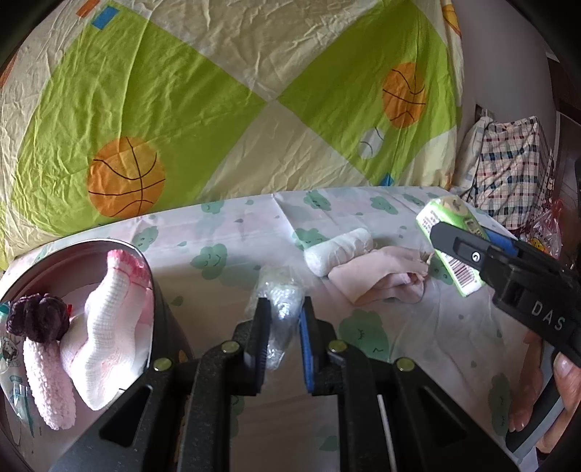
Which is further into the scene, the point at (144, 170) or the white roll seen at (338, 251)?
[A] the white roll seen at (338, 251)
[B] the point at (144, 170)
-> B
Which is further into the scene, the pink cloth seen at (381, 278) or the pink-and-white knit sock seen at (109, 327)?
[A] the pink cloth
[B] the pink-and-white knit sock
-> A
Which is further into the scene, the point at (296, 154) or the point at (414, 351)?
[A] the point at (414, 351)
[B] the point at (296, 154)
-> B
Which is further into the scene, the point at (325, 434) or the point at (434, 98)?
[A] the point at (434, 98)
[B] the point at (325, 434)
-> A
The point at (361, 241) — depth?
[A] 10.9 centimeters
[B] 23.2 centimeters
-> B
Please report the distance between the lens and the point at (181, 80).
[A] 13.4 centimeters
[B] 21.7 centimeters
-> B
